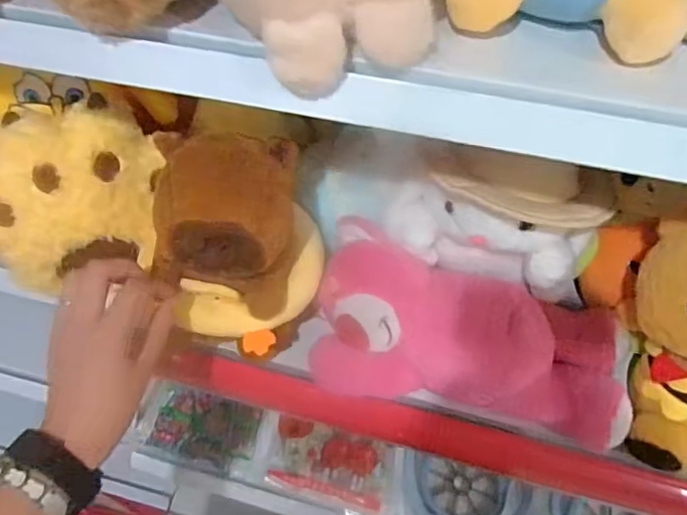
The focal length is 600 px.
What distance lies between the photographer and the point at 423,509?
31.18 inches

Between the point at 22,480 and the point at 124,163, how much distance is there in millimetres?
278

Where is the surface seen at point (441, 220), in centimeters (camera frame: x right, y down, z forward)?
(8.5, -3.2, 53.3)

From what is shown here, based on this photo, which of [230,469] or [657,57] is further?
[230,469]

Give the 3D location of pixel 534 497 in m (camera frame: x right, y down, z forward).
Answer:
(0.249, 0.313, 0.801)

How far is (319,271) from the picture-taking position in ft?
1.730

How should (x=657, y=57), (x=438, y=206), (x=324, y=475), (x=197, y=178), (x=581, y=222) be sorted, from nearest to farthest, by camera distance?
(x=657, y=57) < (x=197, y=178) < (x=581, y=222) < (x=438, y=206) < (x=324, y=475)

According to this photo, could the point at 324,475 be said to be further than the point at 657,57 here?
Yes

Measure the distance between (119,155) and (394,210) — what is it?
25.1 centimetres

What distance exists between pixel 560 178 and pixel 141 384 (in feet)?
1.207

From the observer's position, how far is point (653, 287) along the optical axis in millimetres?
459

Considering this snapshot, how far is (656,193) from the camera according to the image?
1.662 feet

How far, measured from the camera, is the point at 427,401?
0.523 m

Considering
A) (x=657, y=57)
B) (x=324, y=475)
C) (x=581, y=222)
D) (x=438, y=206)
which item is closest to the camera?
(x=657, y=57)

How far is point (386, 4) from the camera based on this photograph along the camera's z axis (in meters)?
0.323

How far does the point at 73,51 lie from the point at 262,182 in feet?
0.515

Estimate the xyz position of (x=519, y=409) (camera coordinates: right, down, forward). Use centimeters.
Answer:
(14.8, 12.8, 51.6)

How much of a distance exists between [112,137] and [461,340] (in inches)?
13.91

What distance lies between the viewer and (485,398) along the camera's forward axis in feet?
1.685

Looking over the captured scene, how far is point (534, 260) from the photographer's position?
1.707 ft

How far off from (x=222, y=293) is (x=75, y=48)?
8.32 inches

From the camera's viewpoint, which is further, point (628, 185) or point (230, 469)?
point (230, 469)

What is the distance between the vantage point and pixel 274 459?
0.818m
